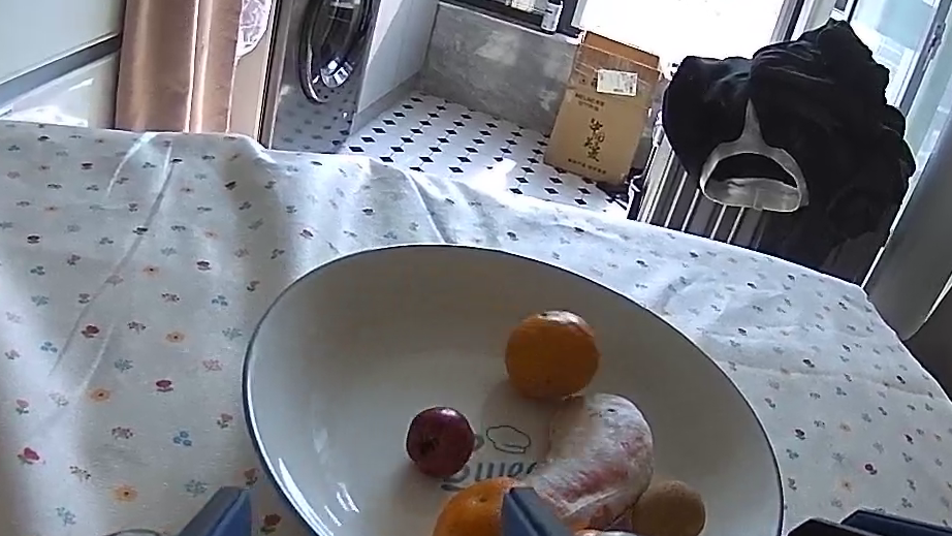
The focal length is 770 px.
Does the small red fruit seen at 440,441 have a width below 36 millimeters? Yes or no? Yes.
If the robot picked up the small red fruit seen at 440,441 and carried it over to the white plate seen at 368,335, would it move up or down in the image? up
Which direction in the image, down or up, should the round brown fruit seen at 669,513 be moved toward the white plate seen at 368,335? up
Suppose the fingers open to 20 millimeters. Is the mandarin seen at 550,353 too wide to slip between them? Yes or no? Yes.
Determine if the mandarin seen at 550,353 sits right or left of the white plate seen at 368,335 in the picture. right
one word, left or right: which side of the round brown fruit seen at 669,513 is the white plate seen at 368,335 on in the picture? left
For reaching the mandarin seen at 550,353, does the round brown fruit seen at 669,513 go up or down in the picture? up
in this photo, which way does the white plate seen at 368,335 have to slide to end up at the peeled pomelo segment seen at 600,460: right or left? right
